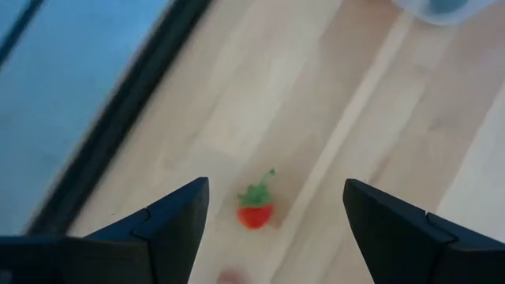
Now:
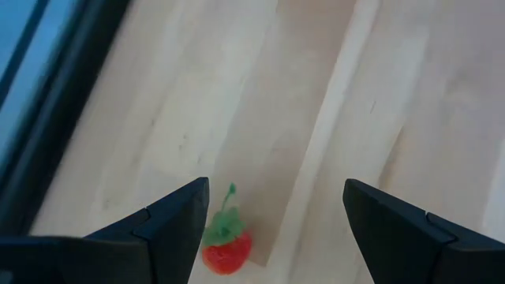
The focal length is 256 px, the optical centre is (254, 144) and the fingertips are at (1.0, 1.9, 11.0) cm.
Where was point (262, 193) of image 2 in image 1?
[285, 177]
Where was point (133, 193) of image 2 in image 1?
[187, 162]
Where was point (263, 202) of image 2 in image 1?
[286, 184]
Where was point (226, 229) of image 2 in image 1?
[259, 197]
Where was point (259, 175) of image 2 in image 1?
[286, 164]
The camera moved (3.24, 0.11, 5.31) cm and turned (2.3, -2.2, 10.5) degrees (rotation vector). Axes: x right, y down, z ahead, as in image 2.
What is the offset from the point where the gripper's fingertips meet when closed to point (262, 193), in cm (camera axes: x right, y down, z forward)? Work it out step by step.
In image 1: (285, 177)
Lens distortion: small
Without the rotation = (285, 177) rotated by (-2.3, 2.2, -10.5) degrees = (302, 180)
Parallax in x = 302 - 262 = 40 px
Pixels from centre = 302 - 254 = 48 px
Depth = (focal length × move right - pixels from centre × move ahead) / parallax = (256 × 3.24 - 48 × 5.31) / 40 = (829.44 - 254.88) / 40 = 574.56 / 40 = 14.4 cm
Right of the camera = (x - centre x) × depth / focal length = (262 - 254) × 14.4 / 256 = 0.5 cm
Down from the camera = (y - centre y) × depth / focal length = (193 - 144) × 14.4 / 256 = 2.8 cm
Offset = (right, down, depth) - fingertips = (0.5, 2.8, 14.4) - (1.0, 1.9, 11.0) = (-0.5, 0.9, 3.4) cm
Would closing now pinch that exact spot? no
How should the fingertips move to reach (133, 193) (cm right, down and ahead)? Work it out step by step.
In image 1: (187, 162)
Lens distortion: small
Without the rotation = (187, 162) rotated by (-2.3, 2.2, -10.5) degrees = (202, 183)
Parallax in x = 202 - 133 = 69 px
Pixels from centre = 202 - 254 = -52 px
Depth = (focal length × move right - pixels from centre × move ahead) / parallax = (256 × 3.24 - (-52) × 5.31) / 69 = (829.44 - (-276.12)) / 69 = 1105.56 / 69 = 16.0 cm
Right of the camera = (x - centre x) × depth / focal length = (133 - 254) × 16.0 / 256 = -7.6 cm
Down from the camera = (y - centre y) × depth / focal length = (193 - 144) × 16.0 / 256 = 3.1 cm
Offset = (right, down, depth) - fingertips = (-7.6, 3.1, 16.0) - (1.0, 1.9, 11.0) = (-8.6, 1.2, 5.0) cm
Would closing now pinch that exact spot? no
